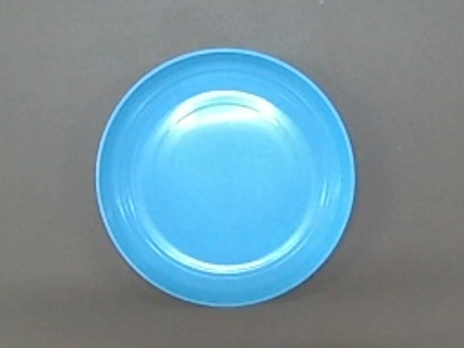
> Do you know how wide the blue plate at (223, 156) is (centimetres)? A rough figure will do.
20 centimetres
